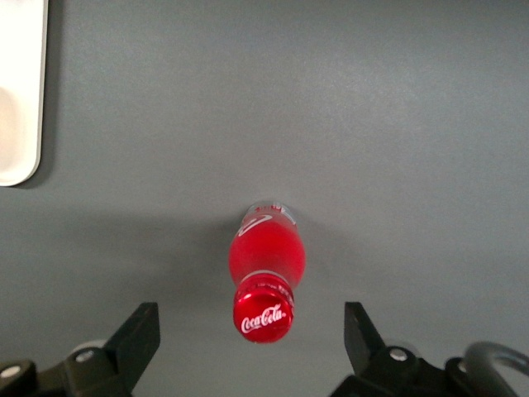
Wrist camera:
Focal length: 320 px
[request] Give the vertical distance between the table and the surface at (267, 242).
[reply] 129 mm
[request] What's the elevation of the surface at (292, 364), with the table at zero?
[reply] 0 mm
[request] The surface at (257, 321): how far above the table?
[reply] 188 mm
